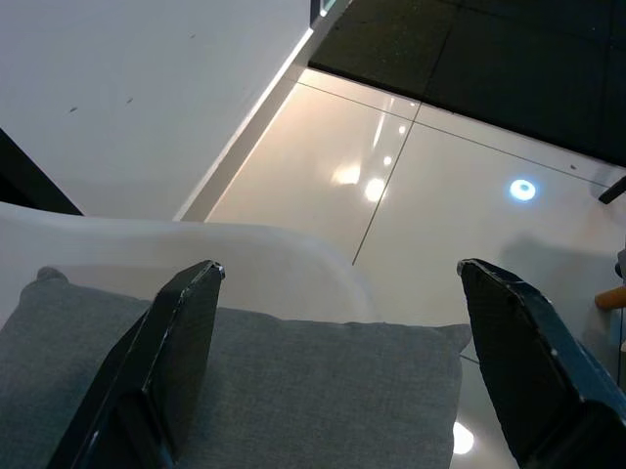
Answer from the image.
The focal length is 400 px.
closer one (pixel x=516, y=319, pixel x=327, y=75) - Pixel x=516, y=319.
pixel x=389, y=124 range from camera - 105.5 cm.
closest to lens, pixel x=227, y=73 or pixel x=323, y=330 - Pixel x=323, y=330.
